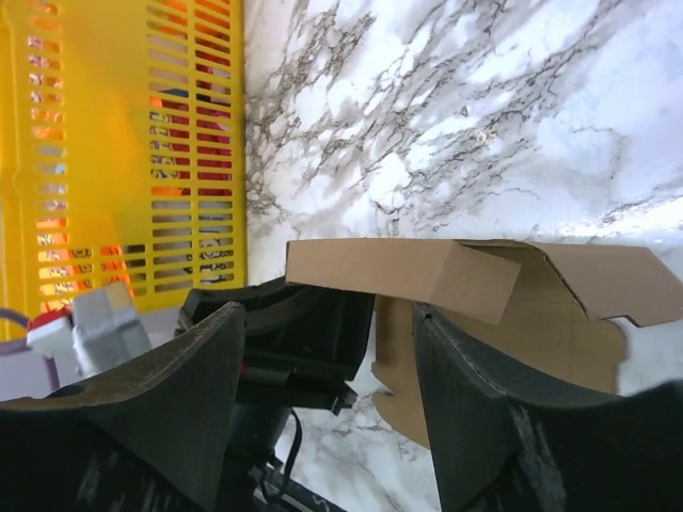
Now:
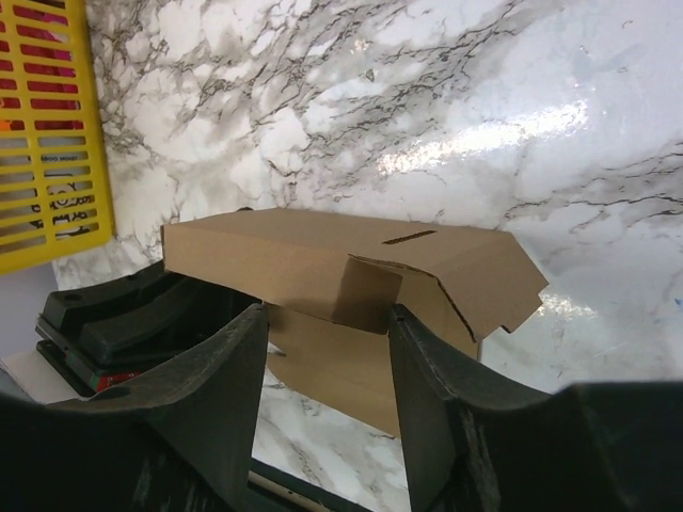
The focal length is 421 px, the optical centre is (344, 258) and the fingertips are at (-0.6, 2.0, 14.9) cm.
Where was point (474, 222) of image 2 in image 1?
[571, 233]
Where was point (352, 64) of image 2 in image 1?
[448, 105]
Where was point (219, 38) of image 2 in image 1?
[339, 107]
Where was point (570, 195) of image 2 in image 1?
[675, 189]
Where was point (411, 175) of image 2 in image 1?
[504, 195]
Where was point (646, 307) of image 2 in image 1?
out of view
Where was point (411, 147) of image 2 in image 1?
[503, 169]
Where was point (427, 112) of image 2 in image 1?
[517, 134]
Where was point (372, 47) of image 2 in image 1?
[466, 87]
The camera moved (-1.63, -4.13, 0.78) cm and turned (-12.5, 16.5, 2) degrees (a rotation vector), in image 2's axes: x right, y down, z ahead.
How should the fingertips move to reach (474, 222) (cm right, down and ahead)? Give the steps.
Same point in image 1: (571, 233)
Lens distortion: small
With the camera's turn undone = (571, 233) rotated by (12.5, -16.5, -2) degrees = (435, 140)
Shift in y = 140 − 222 = -82 px
Pixels from centre = 140 − 258 = -118 px
Depth = (focal length × move down − pixels from centre × move ahead) / shift = (421 × (-4.13) − (-118) × 0.78) / (-82) = (-1738.73 − (-92.04)) / (-82) = -1646.69 / (-82) = 20.1 cm
Right of the camera = (x − centre x) × depth / focal length = (474 − 344) × 20.1 / 421 = 6.2 cm
Down from the camera = (y − centre y) × depth / focal length = (222 − 258) × 20.1 / 421 = -1.7 cm
From the fingertips = (right, down, depth) − fingertips = (6.2, -1.7, 20.1) − (-0.6, 2.0, 14.9) = (6.8, -3.7, 5.2) cm
Between the fingers? no
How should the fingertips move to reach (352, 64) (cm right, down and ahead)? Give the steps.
Same point in image 1: (448, 105)
Lens distortion: small
With the camera's turn undone = (448, 105) rotated by (12.5, -16.5, -2) degrees = (321, -6)
Shift in y = -6 − 64 = -70 px
Pixels from centre = -6 − 258 = -264 px
Depth = (focal length × move down − pixels from centre × move ahead) / shift = (421 × (-4.13) − (-264) × 0.78) / (-70) = (-1738.73 − (-205.92)) / (-70) = -1532.81 / (-70) = 21.9 cm
Right of the camera = (x − centre x) × depth / focal length = (352 − 344) × 21.9 / 421 = 0.4 cm
Down from the camera = (y − centre y) × depth / focal length = (64 − 258) × 21.9 / 421 = -10.1 cm
From the fingertips = (right, down, depth) − fingertips = (0.4, -10.1, 21.9) − (-0.6, 2.0, 14.9) = (1.0, -12.1, 7.0) cm
Between the fingers? no
